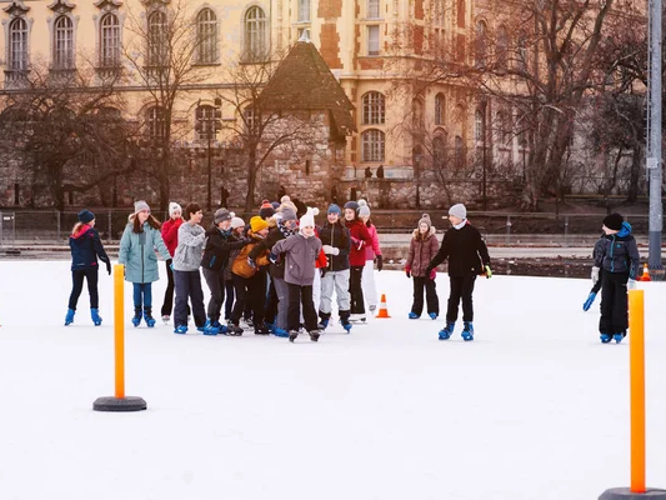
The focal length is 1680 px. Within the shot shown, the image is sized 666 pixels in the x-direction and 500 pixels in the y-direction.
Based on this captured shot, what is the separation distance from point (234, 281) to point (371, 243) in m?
2.90

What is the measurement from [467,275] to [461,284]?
6.9 inches

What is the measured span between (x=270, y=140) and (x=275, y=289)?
59109mm

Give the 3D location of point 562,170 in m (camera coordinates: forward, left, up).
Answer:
(76.22, -10.42, 3.60)

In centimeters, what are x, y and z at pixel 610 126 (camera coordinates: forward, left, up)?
(6243, -1030, 457)

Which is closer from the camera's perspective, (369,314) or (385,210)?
(369,314)

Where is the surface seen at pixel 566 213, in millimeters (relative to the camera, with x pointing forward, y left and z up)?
(66582, -9251, 1459)

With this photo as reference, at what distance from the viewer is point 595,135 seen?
63.3 m

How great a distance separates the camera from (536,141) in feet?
209

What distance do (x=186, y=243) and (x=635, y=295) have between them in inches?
495

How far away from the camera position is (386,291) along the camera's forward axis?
99.7 feet

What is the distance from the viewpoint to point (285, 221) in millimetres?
20527

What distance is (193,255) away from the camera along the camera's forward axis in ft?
69.1

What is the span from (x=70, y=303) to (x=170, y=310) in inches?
52.7

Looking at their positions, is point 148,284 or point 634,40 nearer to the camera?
point 148,284

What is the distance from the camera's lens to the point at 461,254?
19670mm

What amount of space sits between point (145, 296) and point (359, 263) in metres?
2.95

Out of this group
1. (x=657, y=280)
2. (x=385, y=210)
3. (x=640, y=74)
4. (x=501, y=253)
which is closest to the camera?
(x=657, y=280)

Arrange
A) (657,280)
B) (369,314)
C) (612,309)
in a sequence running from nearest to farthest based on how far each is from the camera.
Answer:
(612,309)
(369,314)
(657,280)

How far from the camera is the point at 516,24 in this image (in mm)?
64187

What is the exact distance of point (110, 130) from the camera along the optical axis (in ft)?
235

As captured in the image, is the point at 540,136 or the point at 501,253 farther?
the point at 540,136

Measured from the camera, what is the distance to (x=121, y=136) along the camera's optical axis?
237 ft
